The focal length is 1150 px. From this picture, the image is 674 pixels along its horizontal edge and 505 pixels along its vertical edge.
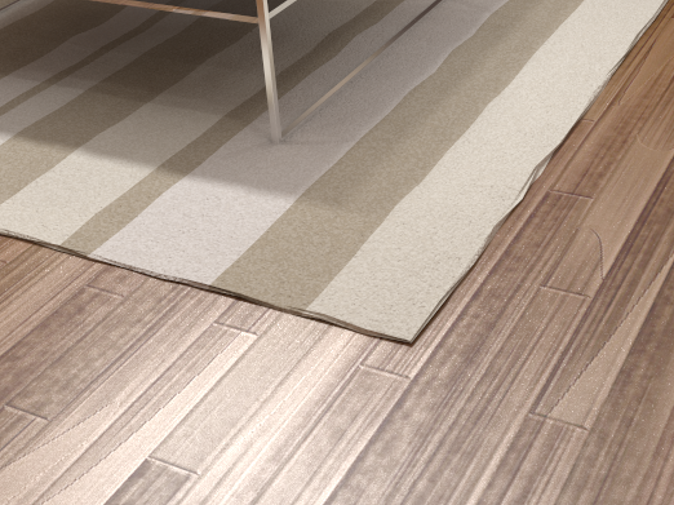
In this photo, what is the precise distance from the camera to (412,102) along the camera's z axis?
238cm

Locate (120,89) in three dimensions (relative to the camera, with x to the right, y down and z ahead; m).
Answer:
(-0.49, -0.36, 2.54)

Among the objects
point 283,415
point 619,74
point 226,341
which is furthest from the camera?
point 619,74

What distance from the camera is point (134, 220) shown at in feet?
6.77

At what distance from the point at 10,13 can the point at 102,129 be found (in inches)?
32.4

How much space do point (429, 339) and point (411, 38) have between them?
1.14 m

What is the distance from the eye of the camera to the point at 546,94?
2364 millimetres

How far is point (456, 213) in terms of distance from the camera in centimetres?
200

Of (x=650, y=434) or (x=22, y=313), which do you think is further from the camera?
(x=22, y=313)

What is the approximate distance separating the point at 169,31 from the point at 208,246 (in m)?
1.02

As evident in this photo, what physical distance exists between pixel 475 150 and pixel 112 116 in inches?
31.1

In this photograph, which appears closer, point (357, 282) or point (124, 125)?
point (357, 282)

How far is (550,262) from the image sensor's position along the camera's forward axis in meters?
1.87

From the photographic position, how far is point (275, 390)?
5.41 feet

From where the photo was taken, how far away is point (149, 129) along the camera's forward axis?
2.36 meters

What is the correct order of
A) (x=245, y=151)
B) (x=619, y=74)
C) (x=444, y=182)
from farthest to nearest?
(x=619, y=74), (x=245, y=151), (x=444, y=182)

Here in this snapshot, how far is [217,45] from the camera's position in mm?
2710

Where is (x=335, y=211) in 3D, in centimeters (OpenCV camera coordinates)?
(0, -7, 204)

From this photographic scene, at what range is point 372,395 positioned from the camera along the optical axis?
5.33 feet

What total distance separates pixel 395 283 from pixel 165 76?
1.00 metres

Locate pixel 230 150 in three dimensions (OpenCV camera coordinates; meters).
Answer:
(-0.21, -0.20, 2.26)

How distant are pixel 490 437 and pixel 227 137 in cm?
99

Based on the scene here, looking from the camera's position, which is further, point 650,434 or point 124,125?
point 124,125
